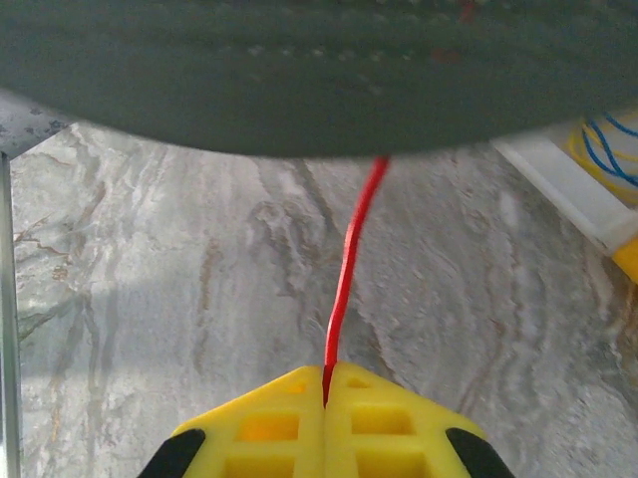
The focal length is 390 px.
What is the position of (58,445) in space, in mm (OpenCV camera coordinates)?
(-218, 171, 320)

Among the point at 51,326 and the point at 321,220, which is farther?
the point at 51,326

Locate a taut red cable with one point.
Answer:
(349, 269)

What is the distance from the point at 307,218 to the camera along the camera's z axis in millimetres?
358

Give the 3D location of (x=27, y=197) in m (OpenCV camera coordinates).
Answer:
(-0.368, -0.053, 0.485)

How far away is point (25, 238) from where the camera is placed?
1.476 feet

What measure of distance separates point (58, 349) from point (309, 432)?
39.6 centimetres

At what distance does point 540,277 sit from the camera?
28.0cm

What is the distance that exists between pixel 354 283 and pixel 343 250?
3.2 cm

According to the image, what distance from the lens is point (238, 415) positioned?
0.069 m

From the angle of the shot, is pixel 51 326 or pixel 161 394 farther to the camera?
pixel 51 326

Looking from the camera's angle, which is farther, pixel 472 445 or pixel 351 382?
pixel 351 382

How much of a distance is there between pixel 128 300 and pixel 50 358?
0.293 ft

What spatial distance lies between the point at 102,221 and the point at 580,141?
0.464 meters

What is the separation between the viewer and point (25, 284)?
416 mm

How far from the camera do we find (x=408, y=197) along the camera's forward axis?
340mm

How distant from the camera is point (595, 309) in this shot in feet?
0.858

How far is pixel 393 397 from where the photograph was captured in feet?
0.243
